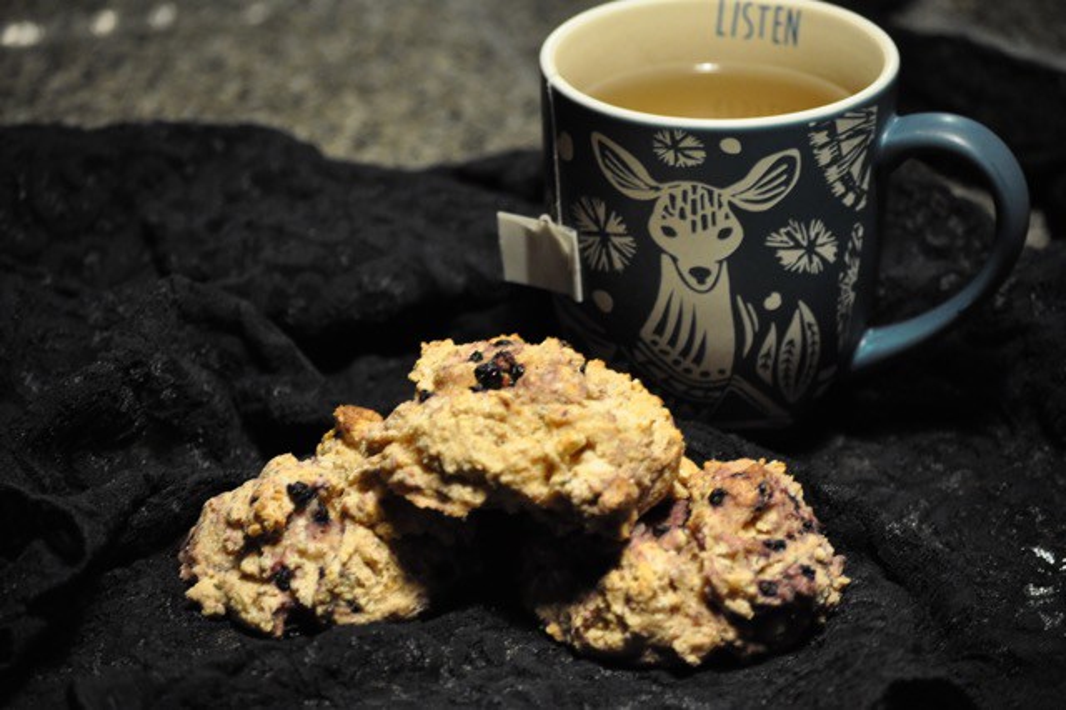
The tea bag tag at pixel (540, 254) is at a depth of 526 mm.
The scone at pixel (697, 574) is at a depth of 437 mm.
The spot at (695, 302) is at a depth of 499 mm.
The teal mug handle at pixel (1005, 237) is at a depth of 502 mm.
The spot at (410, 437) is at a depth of 436 mm.
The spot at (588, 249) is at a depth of 510 mm.
